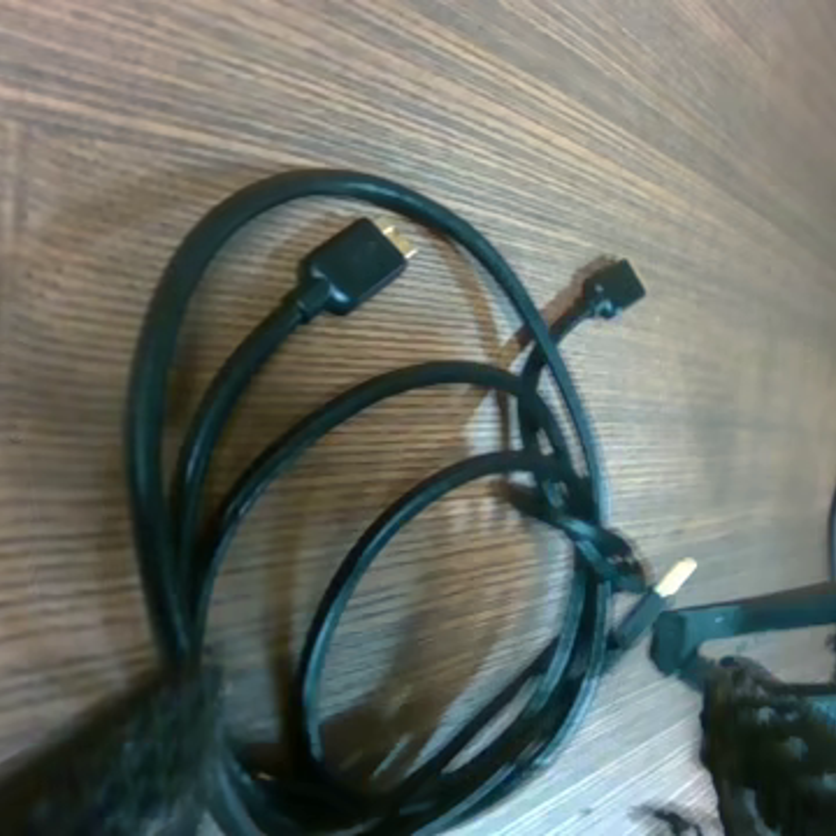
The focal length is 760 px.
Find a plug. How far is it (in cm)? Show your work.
Pixel: (351, 265)
Endpoints: (327, 241), (370, 296)
Size in the image = sqrt((370 - 327)^2 + (296 - 241)^2) = 70 px
Real size: about 1.5 cm
Distance from the camera = focal length * real size / size in the image = 760 * 1.5 / 70 = 16.3 cm
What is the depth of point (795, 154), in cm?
37.8
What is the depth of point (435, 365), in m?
0.195
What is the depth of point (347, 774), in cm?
18.8
